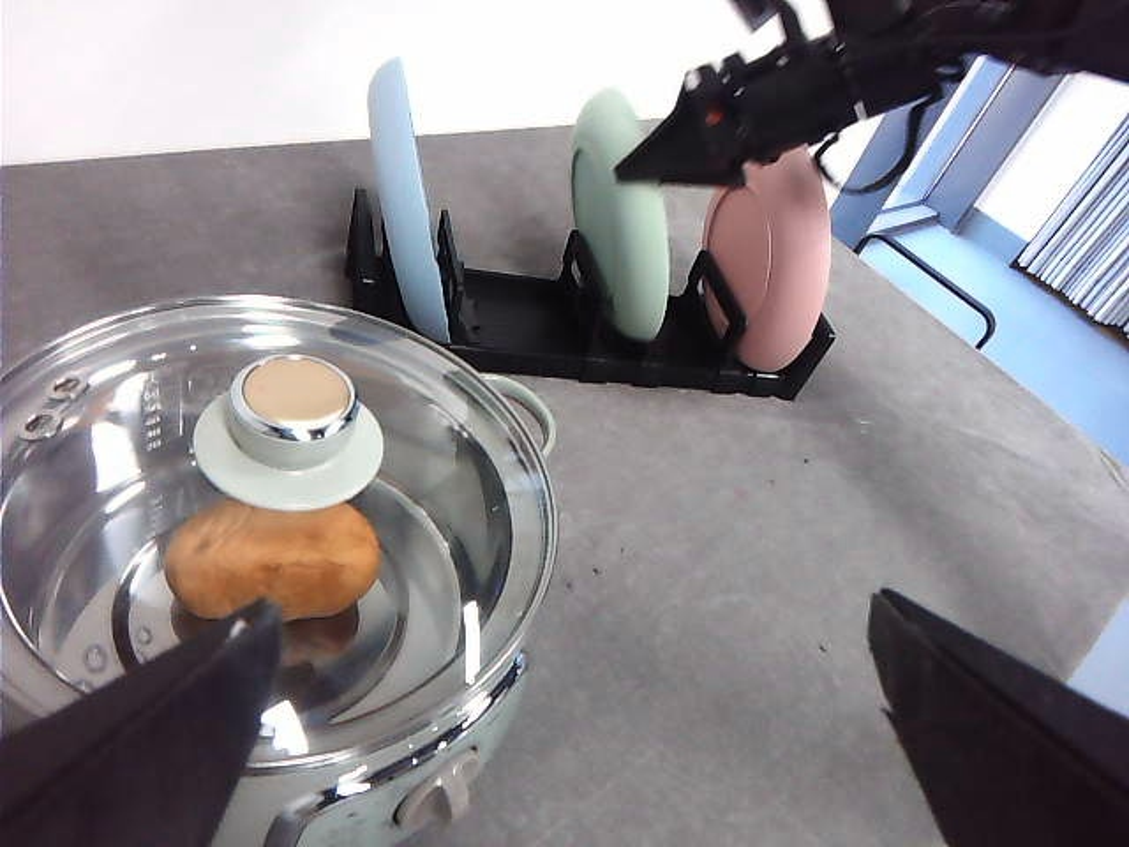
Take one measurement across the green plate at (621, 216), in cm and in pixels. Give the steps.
Physical size ≈ 17.9 cm
Opposite edges: (586, 105), (656, 334)
Size in the image = √((656 - 586)² + (334 - 105)²) = 239 px
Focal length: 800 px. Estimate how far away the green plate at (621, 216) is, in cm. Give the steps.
Depth = focal length · physical size / size in the image = 800 · 17.9 / 239 = 59.9 cm
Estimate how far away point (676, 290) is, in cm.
82.4
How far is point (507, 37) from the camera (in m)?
0.869
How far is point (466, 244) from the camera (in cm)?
76.4
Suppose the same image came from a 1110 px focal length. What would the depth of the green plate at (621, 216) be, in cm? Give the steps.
Depth = focal length · physical size / size in the image = 1110 · 17.9 / 239 = 83.1 cm
